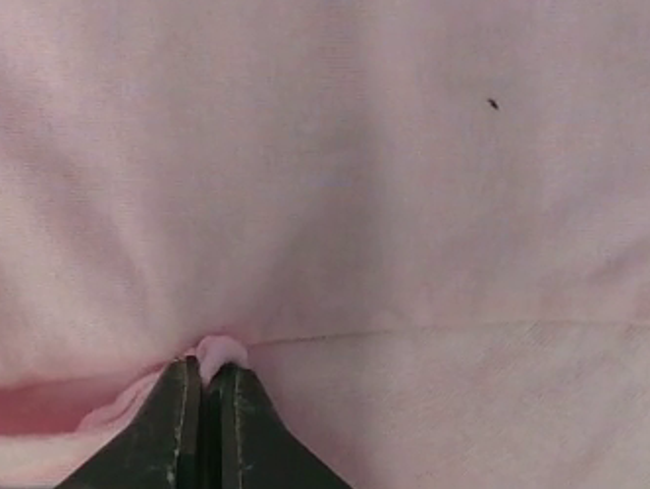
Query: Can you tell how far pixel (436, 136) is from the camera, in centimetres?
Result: 14 centimetres
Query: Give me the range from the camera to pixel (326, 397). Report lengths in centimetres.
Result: 16 centimetres
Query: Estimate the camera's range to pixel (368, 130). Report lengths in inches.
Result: 6 inches
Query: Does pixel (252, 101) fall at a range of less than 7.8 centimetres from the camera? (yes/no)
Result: no
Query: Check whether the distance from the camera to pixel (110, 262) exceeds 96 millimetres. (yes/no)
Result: yes
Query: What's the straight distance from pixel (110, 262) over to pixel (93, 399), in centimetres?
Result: 3 centimetres
